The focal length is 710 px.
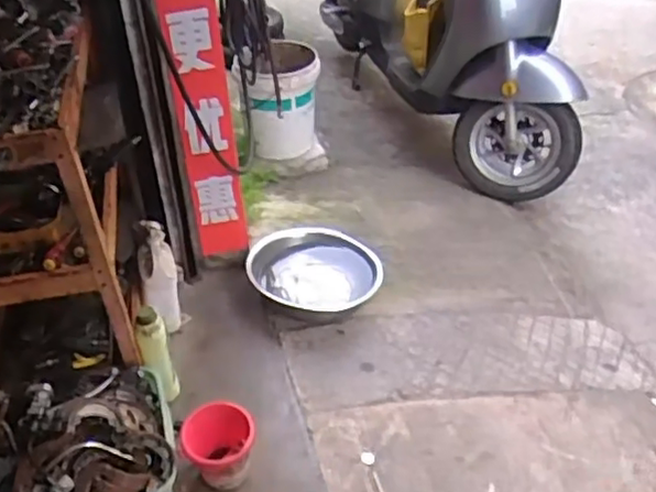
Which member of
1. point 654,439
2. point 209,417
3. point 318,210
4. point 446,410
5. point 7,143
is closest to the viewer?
point 7,143

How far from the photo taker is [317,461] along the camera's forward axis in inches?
62.18

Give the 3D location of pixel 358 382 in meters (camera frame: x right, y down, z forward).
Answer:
(0.065, 0.336, 1.790)

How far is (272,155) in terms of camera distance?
115.47 inches

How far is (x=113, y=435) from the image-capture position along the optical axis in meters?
1.325

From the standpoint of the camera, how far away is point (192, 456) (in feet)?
4.819

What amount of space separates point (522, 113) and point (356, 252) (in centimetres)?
98.3

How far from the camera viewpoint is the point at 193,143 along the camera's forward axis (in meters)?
1.819

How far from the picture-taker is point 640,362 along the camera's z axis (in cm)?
214.3

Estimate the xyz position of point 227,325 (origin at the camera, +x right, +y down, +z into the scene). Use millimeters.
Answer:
(-286, 219, 1949)

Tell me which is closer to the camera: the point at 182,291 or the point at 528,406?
the point at 528,406

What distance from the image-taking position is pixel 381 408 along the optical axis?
173.1 cm

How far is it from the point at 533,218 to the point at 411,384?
116.0cm

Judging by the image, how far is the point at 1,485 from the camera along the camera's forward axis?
1.264 metres

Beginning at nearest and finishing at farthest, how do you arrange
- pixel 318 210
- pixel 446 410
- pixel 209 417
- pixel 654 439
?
pixel 209 417 → pixel 446 410 → pixel 654 439 → pixel 318 210

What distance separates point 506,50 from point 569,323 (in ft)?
3.321

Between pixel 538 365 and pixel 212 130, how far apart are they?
1.052 metres

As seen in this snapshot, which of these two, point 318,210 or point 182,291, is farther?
point 318,210

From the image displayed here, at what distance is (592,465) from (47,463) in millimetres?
1250

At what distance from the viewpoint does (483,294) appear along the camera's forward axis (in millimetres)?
2237

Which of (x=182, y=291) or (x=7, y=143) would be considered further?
(x=182, y=291)

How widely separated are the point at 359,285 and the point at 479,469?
0.577 metres

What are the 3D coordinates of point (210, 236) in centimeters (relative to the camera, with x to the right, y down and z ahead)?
(-35.1, -3.0, 205.3)
